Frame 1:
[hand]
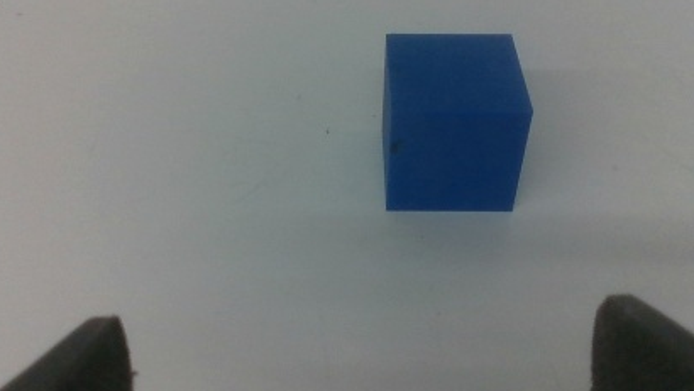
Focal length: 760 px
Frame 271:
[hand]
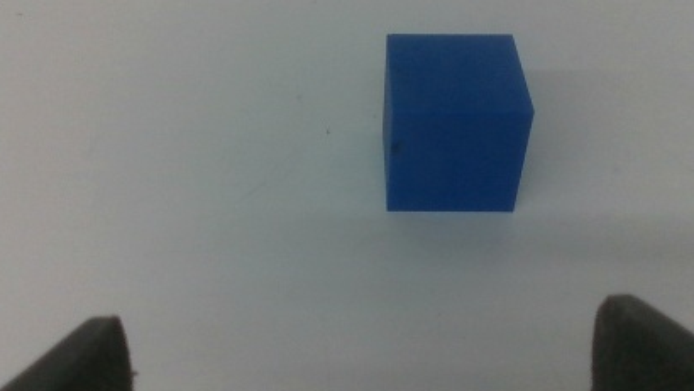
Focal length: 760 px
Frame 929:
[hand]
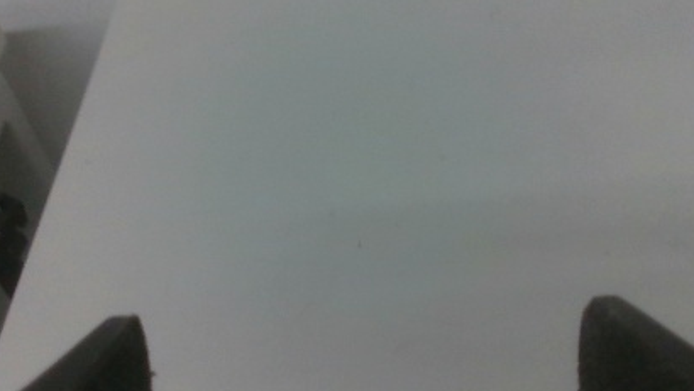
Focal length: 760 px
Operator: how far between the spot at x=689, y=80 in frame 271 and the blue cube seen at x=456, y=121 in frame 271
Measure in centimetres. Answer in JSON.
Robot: {"result_cm": 15.0}
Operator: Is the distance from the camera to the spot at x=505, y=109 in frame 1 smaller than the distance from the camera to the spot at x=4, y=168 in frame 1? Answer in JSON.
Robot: {"result": true}
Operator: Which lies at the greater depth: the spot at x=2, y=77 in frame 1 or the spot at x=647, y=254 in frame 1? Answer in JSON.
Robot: {"result": "spot at x=2, y=77 in frame 1"}
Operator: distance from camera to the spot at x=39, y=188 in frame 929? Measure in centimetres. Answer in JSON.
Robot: {"result_cm": 70.0}
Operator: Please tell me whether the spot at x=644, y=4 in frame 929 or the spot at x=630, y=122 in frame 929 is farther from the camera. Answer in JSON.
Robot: {"result": "spot at x=644, y=4 in frame 929"}
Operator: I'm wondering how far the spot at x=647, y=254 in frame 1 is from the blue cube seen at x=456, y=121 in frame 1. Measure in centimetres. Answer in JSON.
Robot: {"result_cm": 8.5}
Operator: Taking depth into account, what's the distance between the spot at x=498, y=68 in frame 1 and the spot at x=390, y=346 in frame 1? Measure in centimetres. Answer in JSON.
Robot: {"result_cm": 10.4}
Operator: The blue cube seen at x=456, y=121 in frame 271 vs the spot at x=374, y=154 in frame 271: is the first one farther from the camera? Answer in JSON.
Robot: {"result": false}
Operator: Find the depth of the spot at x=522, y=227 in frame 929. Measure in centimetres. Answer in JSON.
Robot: {"result_cm": 38.0}
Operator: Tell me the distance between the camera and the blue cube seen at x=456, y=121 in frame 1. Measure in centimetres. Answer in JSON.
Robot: {"result_cm": 25.6}
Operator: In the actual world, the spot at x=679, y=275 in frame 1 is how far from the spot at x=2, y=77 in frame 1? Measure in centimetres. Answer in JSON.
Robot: {"result_cm": 30.1}
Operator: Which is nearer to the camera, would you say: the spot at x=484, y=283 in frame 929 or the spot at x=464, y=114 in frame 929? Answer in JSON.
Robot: {"result": "spot at x=484, y=283 in frame 929"}
